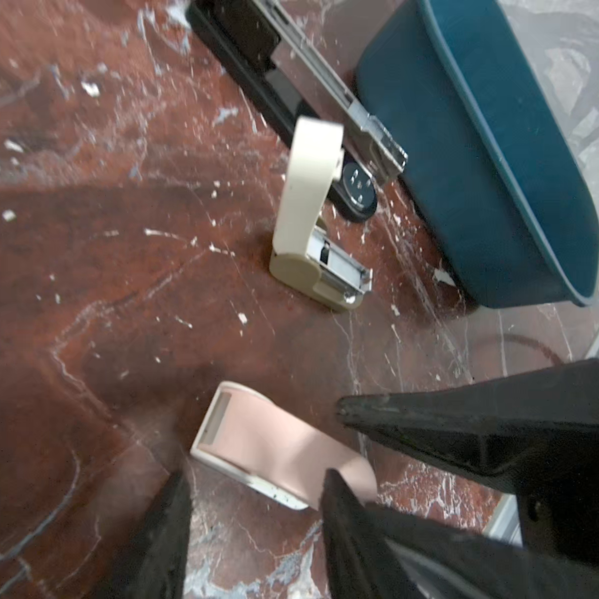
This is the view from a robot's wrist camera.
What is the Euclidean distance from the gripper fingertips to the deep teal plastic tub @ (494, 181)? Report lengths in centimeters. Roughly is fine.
23 centimeters
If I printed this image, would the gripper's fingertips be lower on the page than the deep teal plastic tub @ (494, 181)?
yes
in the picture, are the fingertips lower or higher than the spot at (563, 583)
higher
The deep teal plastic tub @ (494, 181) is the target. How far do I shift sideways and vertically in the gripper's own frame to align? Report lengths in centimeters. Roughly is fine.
right: 15 centimeters, up: 5 centimeters
